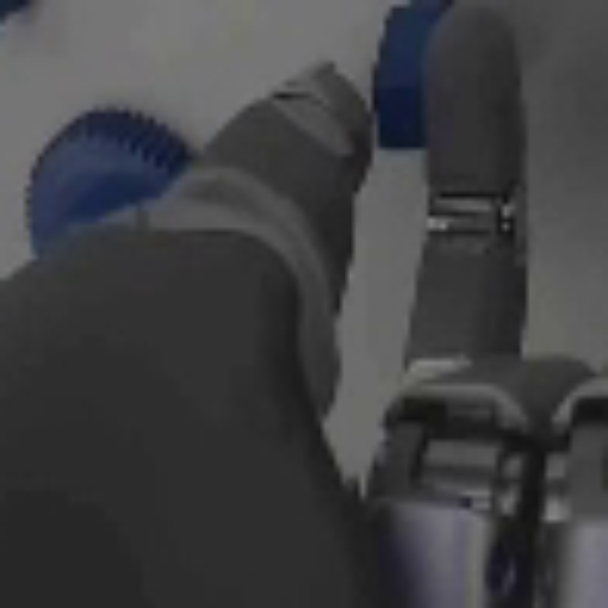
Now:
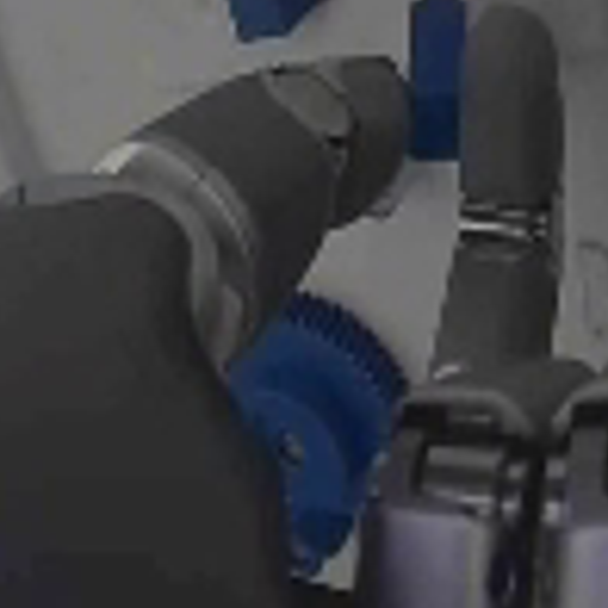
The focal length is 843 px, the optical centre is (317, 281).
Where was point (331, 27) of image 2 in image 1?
out of view
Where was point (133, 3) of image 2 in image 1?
out of view
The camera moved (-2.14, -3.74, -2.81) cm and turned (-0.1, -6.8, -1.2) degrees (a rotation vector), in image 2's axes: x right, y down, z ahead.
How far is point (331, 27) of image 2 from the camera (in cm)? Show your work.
Same point in image 1: out of view, so can't triangulate
Depth by eye ≈ 17.0 cm
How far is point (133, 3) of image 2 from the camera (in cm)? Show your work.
Same point in image 1: out of view, so can't triangulate
Depth by eye ≈ 19.5 cm
